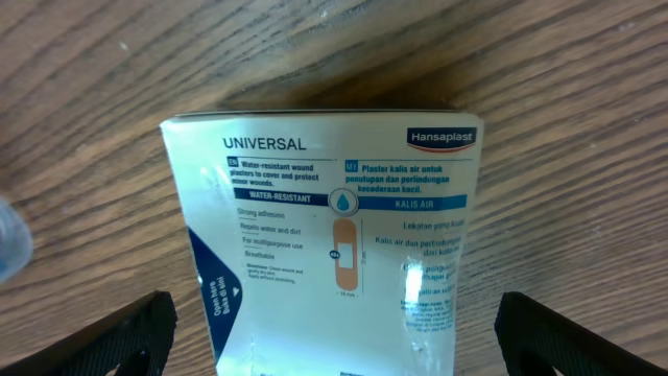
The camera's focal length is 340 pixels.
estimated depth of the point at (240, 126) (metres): 0.084
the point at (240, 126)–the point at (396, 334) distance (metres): 0.073
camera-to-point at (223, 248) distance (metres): 0.098
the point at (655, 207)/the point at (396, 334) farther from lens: point at (655, 207)
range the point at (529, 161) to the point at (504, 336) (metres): 0.062
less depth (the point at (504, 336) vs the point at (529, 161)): point at (504, 336)
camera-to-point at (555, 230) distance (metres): 0.129
